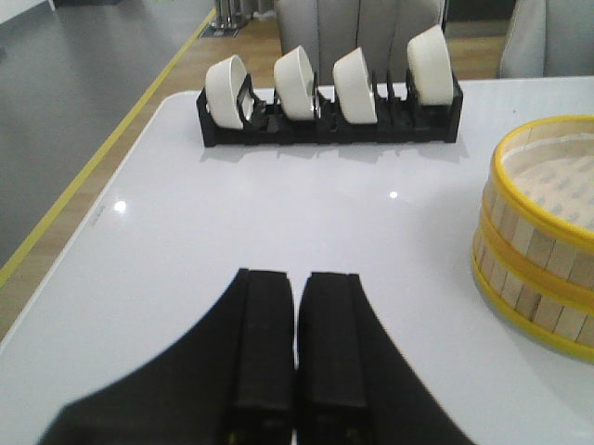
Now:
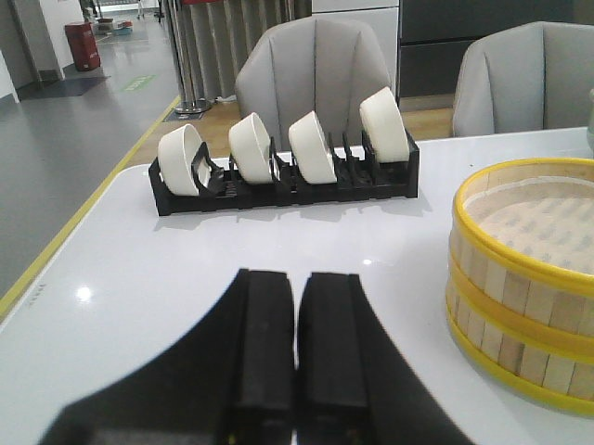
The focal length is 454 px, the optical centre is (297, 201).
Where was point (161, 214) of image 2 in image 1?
[206, 145]
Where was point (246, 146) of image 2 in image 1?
[290, 82]
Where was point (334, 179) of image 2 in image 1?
[375, 120]
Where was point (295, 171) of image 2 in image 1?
[336, 108]
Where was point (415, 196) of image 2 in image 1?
[453, 141]
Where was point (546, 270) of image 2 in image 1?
[572, 232]
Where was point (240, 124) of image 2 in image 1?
[286, 58]
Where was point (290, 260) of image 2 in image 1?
[327, 199]
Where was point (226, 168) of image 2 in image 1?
[269, 102]
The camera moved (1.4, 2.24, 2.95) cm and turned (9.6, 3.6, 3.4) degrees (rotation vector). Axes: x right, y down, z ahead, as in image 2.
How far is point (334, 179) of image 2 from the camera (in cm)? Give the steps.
Match in image 1: (375, 120)
Lens distortion: small
Without the rotation = (375, 120) rotated by (-9.6, -3.6, -3.4) degrees = (342, 194)
Disparity in y = 194 - 179 = 15 px
Pixels from centre = 194 - 201 = -7 px
Depth = (focal length * move down - pixels from centre * move ahead) / disparity = (454 * 2.24 - (-7) * 2.95) / 15 = (1016.96 - (-20.65)) / 15 = 1037.61 / 15 = 69.2 cm
